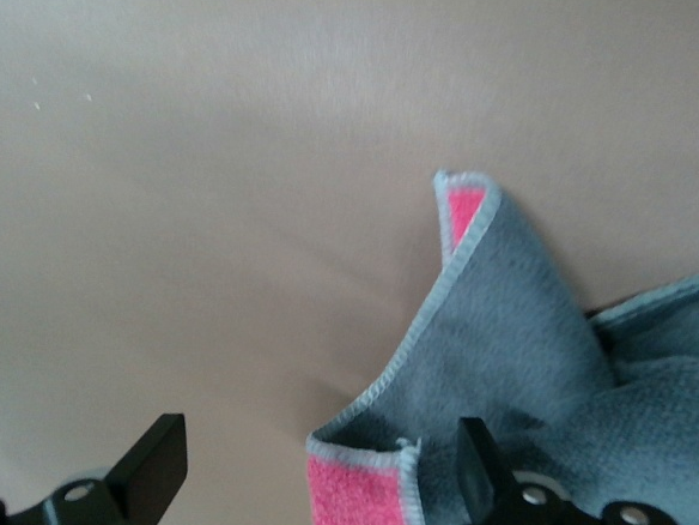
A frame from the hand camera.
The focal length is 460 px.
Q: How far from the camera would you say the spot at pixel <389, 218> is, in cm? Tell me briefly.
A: Roughly 18.7 cm from the viewpoint.
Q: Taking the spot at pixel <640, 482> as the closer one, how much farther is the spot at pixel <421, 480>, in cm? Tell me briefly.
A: The spot at pixel <421, 480> is farther by 3.0 cm.
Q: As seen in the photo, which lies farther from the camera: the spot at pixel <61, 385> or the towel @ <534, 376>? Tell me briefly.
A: The spot at pixel <61, 385> is further away.
